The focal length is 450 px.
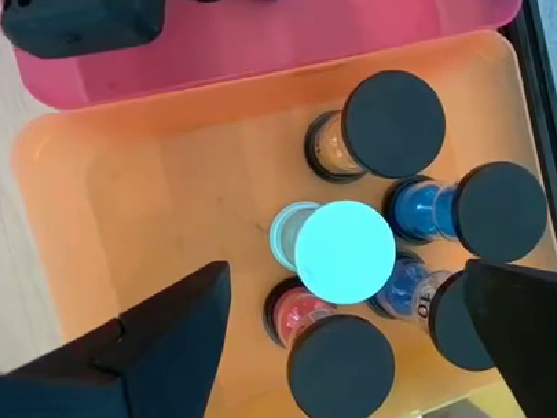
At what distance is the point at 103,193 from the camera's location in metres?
0.270

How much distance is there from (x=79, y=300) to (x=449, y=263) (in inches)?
9.28

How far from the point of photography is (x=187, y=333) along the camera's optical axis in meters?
0.081

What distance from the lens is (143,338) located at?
6.9 centimetres

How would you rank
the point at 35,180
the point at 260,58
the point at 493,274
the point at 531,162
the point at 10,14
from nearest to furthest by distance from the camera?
the point at 493,274, the point at 10,14, the point at 35,180, the point at 531,162, the point at 260,58

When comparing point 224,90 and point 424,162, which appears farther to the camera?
point 224,90

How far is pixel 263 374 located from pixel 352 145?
16.9 cm

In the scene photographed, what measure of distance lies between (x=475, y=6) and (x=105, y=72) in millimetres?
223

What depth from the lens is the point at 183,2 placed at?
275 millimetres

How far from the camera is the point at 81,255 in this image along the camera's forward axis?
0.886 ft

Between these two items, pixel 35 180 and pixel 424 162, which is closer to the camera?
pixel 424 162

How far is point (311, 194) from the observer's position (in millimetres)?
287

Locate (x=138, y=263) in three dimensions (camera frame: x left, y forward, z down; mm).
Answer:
(83, 274, 32)

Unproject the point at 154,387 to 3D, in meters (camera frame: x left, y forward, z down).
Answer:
(0.019, 0.069, 0.027)

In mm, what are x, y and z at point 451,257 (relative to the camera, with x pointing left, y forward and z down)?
(-119, 299, 33)

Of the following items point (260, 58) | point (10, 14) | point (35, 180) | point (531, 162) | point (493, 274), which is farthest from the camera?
point (260, 58)

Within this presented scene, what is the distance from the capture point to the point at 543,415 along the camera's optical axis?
0.076 metres

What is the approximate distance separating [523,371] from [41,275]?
0.856 feet

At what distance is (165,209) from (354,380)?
0.495 ft

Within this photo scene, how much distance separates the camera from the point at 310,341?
0.185 meters

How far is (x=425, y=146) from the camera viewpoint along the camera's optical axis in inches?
7.49

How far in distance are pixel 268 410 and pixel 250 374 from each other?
0.079 feet
